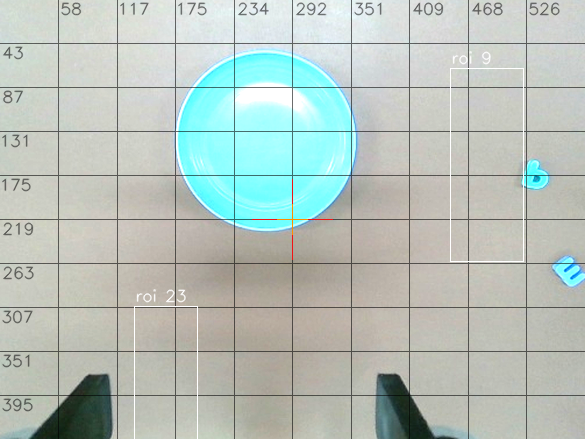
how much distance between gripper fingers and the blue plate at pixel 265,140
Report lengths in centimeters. My estimate: 37.7 cm.
